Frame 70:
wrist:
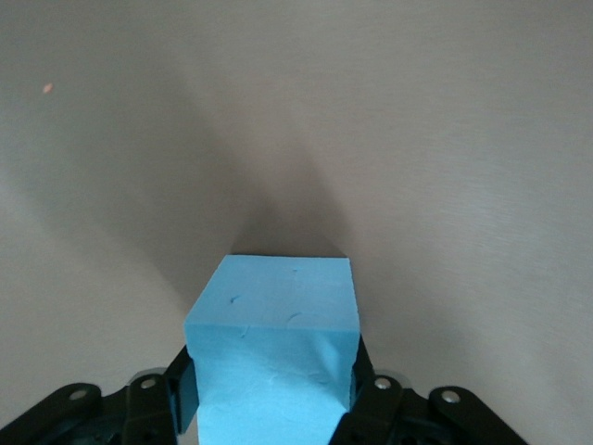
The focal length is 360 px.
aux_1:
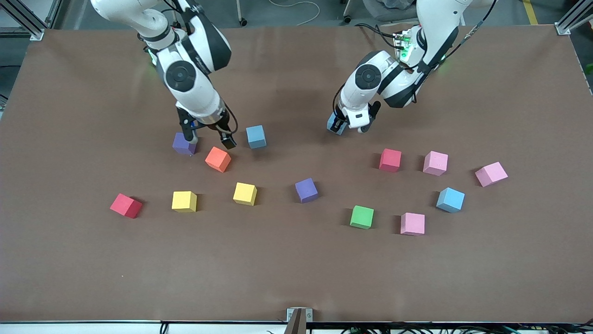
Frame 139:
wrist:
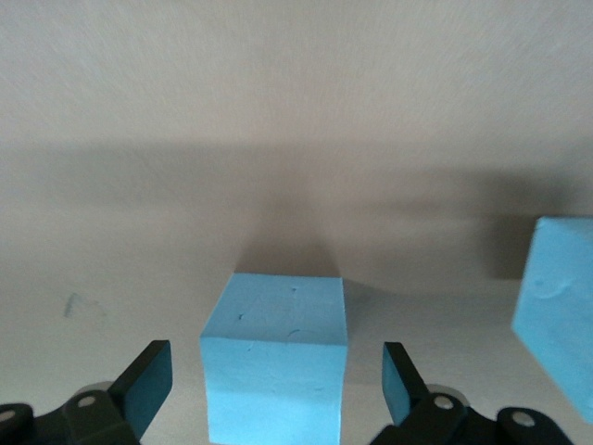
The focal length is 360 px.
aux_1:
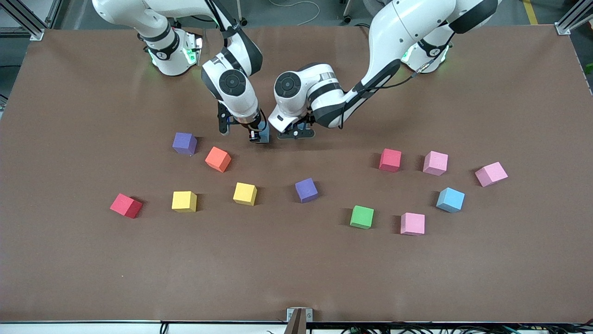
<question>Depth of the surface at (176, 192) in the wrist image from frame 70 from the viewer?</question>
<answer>6.8 inches.</answer>
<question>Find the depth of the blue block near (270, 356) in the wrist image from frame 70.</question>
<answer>5.0 inches.</answer>
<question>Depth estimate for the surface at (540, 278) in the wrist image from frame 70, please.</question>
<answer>6.7 inches.</answer>
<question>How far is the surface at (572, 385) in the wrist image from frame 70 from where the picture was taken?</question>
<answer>7.4 inches.</answer>
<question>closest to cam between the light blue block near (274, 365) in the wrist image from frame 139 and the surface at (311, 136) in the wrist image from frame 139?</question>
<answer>The light blue block near (274, 365) in the wrist image from frame 139.</answer>
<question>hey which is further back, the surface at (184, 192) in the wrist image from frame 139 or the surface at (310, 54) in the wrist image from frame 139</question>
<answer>The surface at (184, 192) in the wrist image from frame 139.</answer>
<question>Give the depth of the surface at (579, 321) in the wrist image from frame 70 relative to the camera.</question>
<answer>6.9 inches.</answer>
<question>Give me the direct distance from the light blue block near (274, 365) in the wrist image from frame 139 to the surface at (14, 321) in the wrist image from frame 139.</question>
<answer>7.3 inches.</answer>
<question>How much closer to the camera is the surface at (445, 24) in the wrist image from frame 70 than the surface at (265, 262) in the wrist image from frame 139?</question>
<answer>2.3 inches.</answer>
